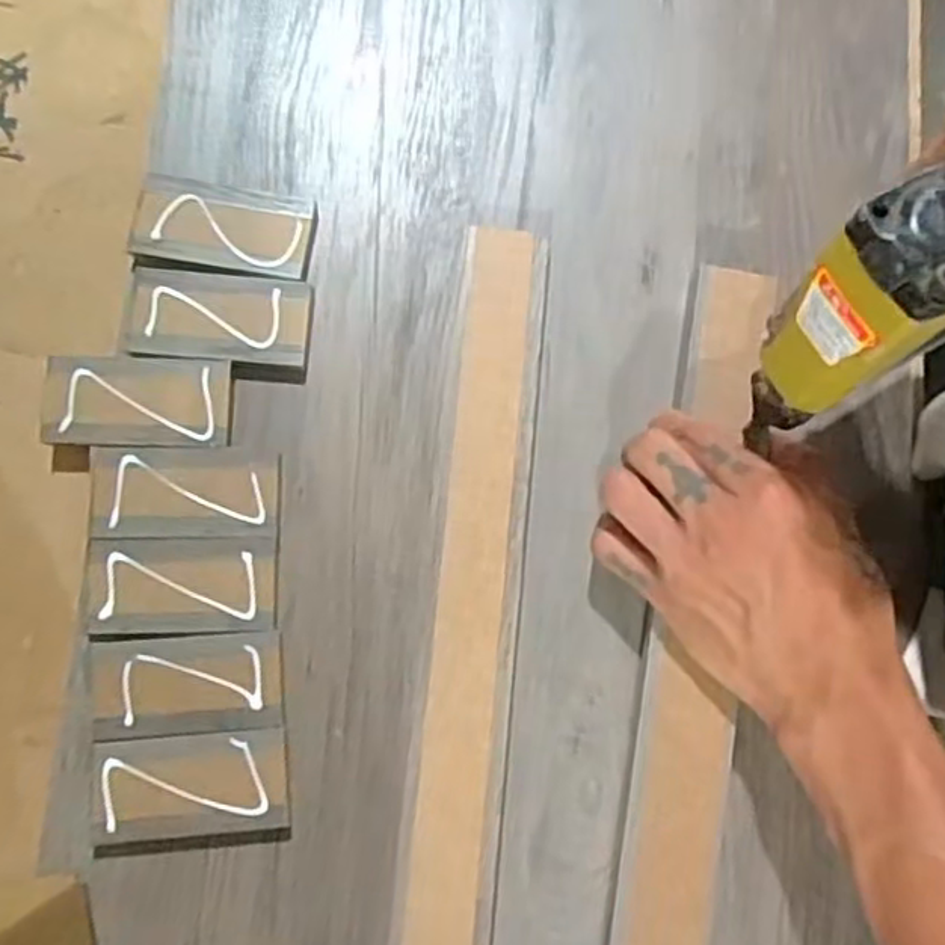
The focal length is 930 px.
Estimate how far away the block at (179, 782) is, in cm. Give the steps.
Edge pixels: (92, 797), (288, 782)
Real size: about 8.1 cm
Size in pixels = sqrt((288 - 92)^2 + (797 - 782)^2) = 197 px
Distance = focal length * real size / size in pixels = 930 * 8.1 / 197 = 38.2 cm
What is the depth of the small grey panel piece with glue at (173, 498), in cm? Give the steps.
Edge pixels: (91, 492), (279, 492)
Real size: about 8.2 cm
Size in pixels = 279 - 91 = 188 px
Distance = focal length * real size / size in pixels = 930 * 8.2 / 188 = 40.6 cm
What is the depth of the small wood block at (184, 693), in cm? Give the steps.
Edge pixels: (87, 693), (281, 681)
Real size: about 8.2 cm
Size in pixels = sqrt((281 - 87)^2 + (693 - 681)^2) = 194 px
Distance = focal length * real size / size in pixels = 930 * 8.2 / 194 = 39.3 cm
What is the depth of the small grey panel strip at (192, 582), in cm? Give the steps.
Edge pixels: (87, 587), (275, 587)
Real size: about 8.1 cm
Size in pixels = 275 - 87 = 188 px
Distance = focal length * real size / size in pixels = 930 * 8.1 / 188 = 40.1 cm
